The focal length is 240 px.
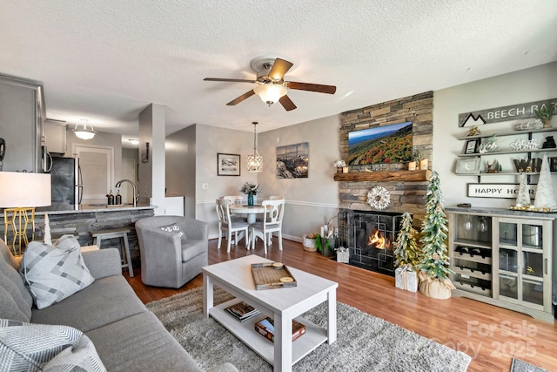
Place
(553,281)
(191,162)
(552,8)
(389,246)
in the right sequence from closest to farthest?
(552,8), (553,281), (389,246), (191,162)

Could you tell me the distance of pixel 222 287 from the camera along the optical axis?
6.44 ft

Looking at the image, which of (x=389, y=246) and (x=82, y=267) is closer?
(x=82, y=267)

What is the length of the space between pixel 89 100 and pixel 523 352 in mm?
5609

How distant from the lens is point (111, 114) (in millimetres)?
4410

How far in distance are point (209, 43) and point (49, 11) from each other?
1097 mm

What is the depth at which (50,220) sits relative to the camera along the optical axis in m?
3.01

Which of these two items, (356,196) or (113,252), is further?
(356,196)

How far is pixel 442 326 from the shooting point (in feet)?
7.06

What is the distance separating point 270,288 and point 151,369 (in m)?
0.87

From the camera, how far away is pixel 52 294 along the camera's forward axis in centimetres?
160

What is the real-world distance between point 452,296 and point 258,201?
4.22 meters

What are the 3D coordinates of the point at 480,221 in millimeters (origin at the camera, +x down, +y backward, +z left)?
(397, -2717, -2250)

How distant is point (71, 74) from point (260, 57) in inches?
86.2

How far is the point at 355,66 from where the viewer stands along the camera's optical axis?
256cm

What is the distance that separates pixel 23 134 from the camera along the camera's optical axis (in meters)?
2.87

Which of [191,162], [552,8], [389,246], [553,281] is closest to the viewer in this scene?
[552,8]

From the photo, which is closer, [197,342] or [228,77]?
[197,342]

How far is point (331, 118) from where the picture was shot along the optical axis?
4504 millimetres

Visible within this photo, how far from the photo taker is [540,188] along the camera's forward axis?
2398mm

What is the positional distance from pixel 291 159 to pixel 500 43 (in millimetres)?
3618

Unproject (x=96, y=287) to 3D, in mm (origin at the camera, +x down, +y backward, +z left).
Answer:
(762, -1845, 1377)

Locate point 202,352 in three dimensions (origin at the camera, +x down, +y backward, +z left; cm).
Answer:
(121, -178, 55)
